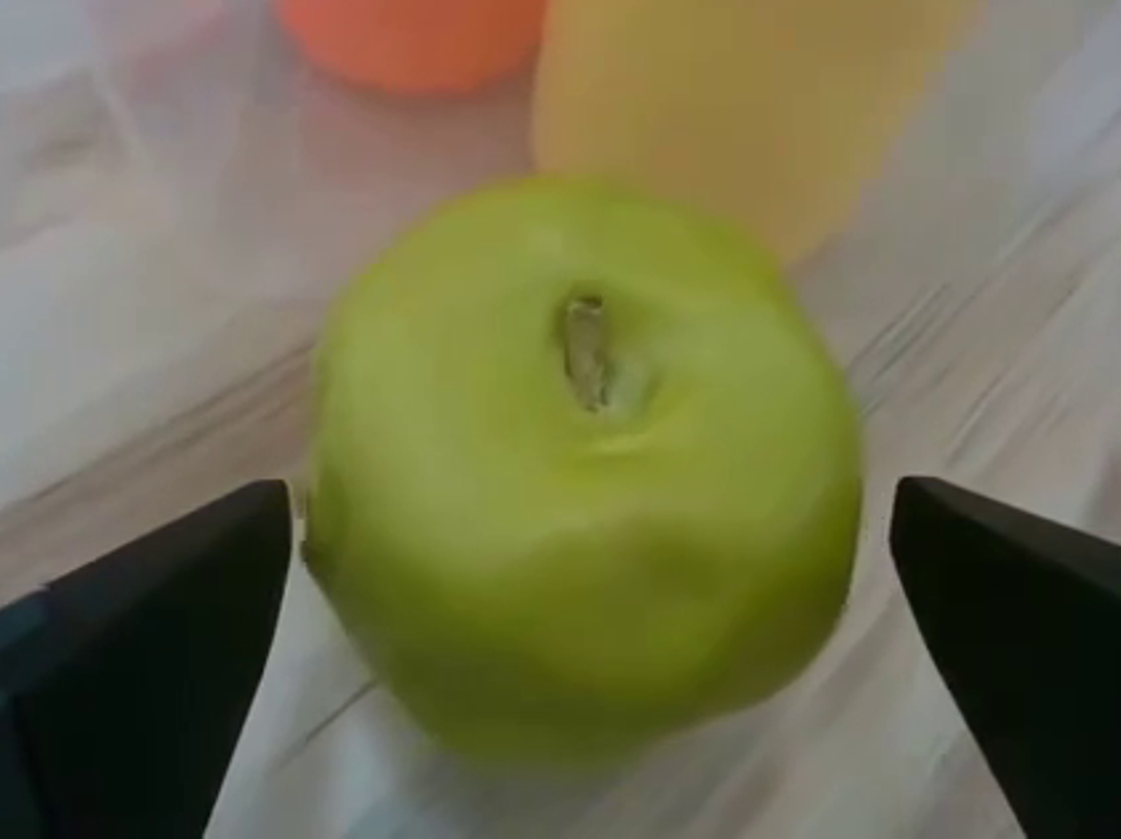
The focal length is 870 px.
Does the green apple measure wider than 7.5 centimetres across?
no
